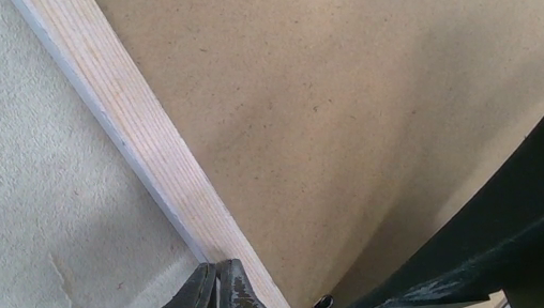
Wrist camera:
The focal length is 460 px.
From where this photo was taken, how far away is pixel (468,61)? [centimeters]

Its depth is about 20.4 cm.

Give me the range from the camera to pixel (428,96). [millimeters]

It's roughly 195 mm from the lens.

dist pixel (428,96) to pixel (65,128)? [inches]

Best guess: 5.5 in.

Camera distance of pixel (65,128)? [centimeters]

Close to 13.4 cm.

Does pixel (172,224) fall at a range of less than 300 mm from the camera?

Yes.

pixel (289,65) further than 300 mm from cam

No.

